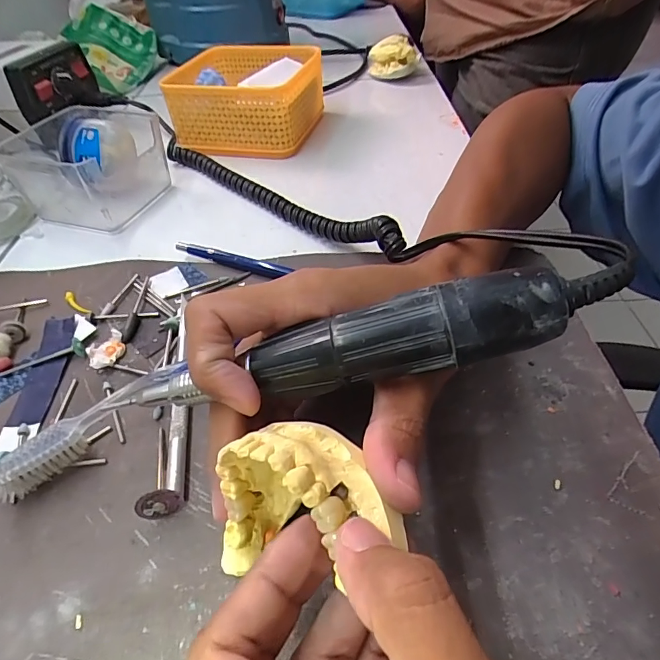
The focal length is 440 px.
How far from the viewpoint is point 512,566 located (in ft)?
0.55

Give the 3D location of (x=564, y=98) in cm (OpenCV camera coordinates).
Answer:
(17.4, -17.2, 32.5)

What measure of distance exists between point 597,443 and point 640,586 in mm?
60

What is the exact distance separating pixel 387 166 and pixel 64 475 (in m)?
0.34

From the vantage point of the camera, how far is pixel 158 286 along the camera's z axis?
297mm

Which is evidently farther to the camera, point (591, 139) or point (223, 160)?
point (223, 160)

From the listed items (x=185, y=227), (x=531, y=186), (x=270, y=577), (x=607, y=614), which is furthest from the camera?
(x=185, y=227)

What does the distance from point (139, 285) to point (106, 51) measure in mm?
555

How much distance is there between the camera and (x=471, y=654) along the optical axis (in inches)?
3.48

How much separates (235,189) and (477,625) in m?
0.35

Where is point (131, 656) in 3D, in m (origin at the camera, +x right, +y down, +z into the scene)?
(-0.070, 0.115, 0.155)

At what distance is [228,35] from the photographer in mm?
684

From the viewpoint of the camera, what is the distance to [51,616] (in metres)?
0.17

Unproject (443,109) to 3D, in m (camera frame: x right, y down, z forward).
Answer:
(0.127, -0.246, 0.490)

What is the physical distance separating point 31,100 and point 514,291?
1.690 ft

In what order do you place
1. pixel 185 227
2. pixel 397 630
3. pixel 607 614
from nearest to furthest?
pixel 397 630 < pixel 607 614 < pixel 185 227

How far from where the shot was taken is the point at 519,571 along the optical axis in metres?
0.17

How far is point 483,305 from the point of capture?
0.450 ft

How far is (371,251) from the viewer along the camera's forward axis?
0.990 ft

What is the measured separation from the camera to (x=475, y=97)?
2.025ft

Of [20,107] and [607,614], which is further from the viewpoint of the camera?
[20,107]

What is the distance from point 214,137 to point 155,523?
0.36 meters

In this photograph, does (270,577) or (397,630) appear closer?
(397,630)
